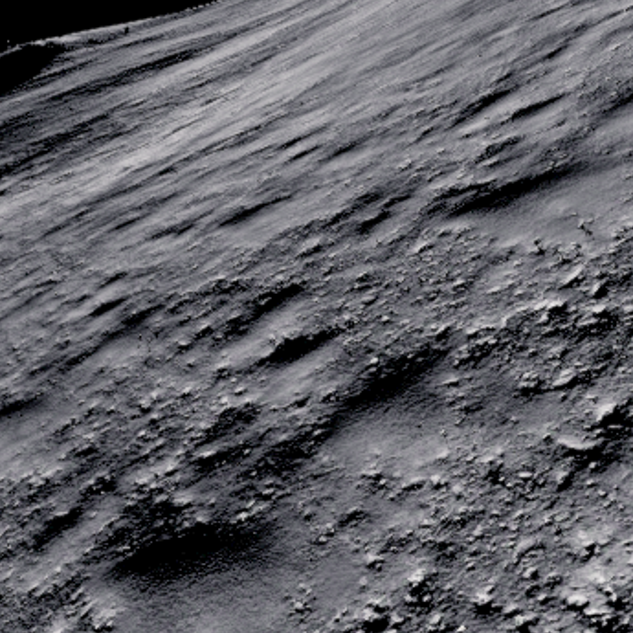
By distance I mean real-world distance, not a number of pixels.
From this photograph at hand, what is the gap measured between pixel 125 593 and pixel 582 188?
15.1 feet

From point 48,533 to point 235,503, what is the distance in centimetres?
173

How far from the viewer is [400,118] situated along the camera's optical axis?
908 cm

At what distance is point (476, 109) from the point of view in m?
7.79

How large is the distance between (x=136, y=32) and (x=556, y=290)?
8514 centimetres

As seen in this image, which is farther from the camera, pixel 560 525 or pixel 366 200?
pixel 366 200

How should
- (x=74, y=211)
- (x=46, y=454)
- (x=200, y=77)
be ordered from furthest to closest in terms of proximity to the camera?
(x=200, y=77) > (x=74, y=211) > (x=46, y=454)

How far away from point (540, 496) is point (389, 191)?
15.2 feet

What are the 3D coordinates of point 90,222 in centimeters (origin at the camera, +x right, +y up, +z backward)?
(-498, 197, -1365)

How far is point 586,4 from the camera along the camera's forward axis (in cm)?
960

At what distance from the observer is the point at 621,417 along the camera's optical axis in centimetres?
291

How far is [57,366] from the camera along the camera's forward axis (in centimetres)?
712

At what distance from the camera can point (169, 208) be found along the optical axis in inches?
441

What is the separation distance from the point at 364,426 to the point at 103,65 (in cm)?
6025

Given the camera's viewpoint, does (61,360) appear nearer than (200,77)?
Yes

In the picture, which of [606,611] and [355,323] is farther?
[355,323]

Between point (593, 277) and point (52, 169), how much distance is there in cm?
2646

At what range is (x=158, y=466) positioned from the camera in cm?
443

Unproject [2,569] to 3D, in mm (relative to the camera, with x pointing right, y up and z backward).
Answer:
(-2346, -1912, -4272)

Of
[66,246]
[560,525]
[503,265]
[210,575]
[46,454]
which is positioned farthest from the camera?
[66,246]

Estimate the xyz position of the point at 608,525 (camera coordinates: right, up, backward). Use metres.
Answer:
(1.30, -0.94, -2.46)

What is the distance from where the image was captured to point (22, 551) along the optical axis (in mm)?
4346

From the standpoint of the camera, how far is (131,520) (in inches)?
160
